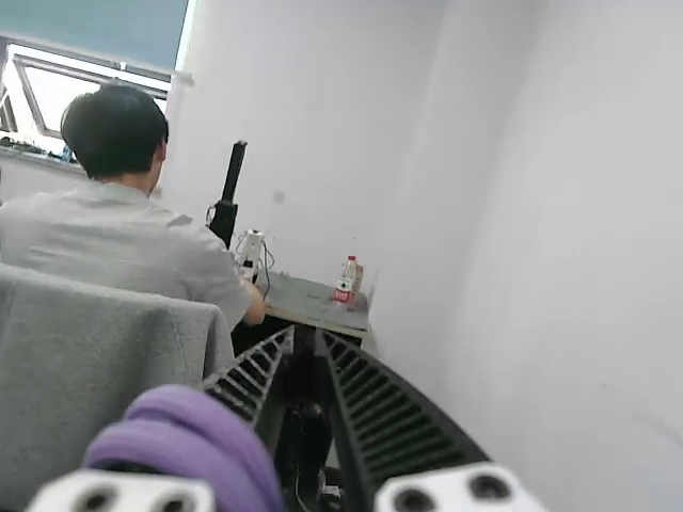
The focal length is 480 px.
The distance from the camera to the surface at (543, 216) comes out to 1.15 metres.
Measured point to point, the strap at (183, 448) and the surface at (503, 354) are 1.21 metres apart.
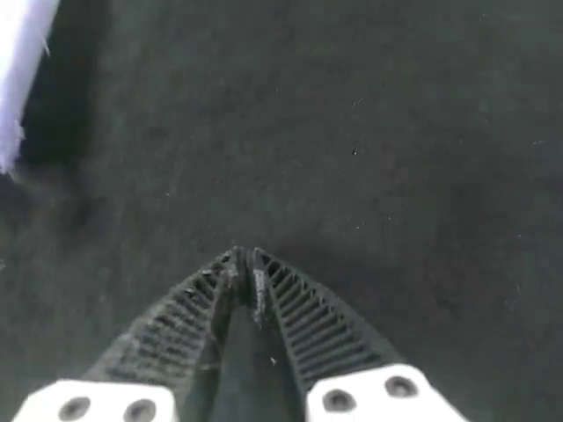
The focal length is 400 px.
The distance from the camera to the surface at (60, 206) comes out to 0.16 metres.
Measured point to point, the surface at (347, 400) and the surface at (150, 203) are 0.11 metres apart.
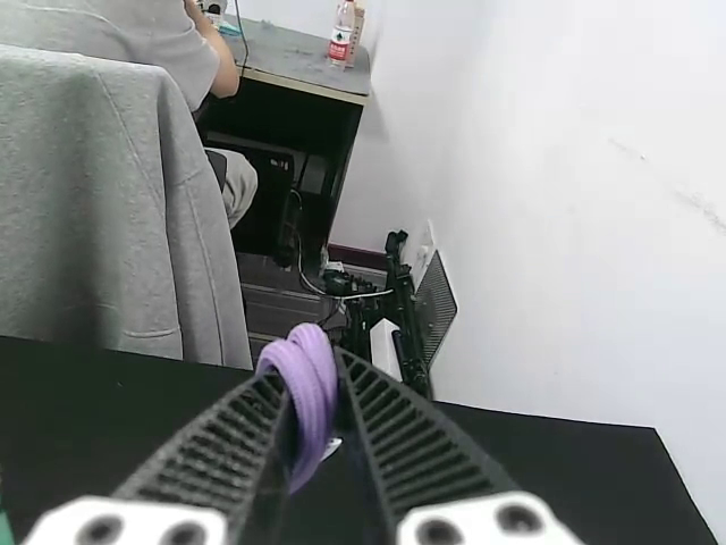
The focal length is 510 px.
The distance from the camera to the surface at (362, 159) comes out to 1.84 metres.
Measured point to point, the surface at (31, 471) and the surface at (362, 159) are 1.56 metres apart.
